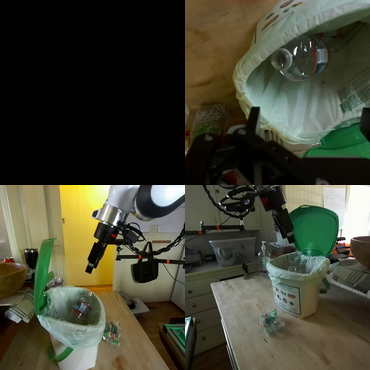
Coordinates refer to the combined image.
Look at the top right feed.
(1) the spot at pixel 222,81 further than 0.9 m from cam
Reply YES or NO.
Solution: NO
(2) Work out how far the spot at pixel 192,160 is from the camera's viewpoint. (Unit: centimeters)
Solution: That's 8.9 cm.
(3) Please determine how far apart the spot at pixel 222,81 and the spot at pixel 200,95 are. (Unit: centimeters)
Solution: They're about 8.1 cm apart.
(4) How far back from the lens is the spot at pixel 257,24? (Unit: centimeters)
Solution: Looks like 38.9 cm.
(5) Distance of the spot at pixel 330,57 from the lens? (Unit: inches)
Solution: About 14.0 in from the camera.
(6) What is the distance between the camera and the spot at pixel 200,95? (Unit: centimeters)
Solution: Somewhere near 53.6 cm.
